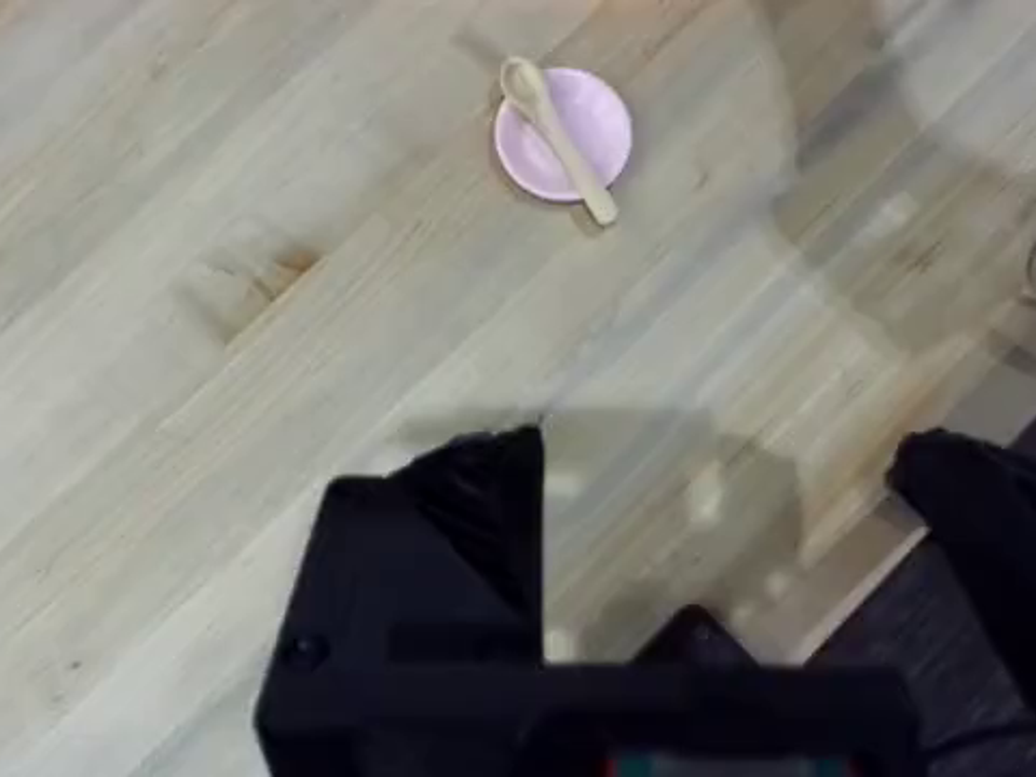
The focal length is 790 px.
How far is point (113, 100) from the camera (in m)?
0.452
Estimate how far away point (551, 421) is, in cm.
44.9
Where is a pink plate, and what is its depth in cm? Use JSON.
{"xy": [592, 111], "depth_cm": 45.9}
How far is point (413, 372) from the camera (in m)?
0.448
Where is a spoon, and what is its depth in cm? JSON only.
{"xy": [521, 76], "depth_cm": 45.6}
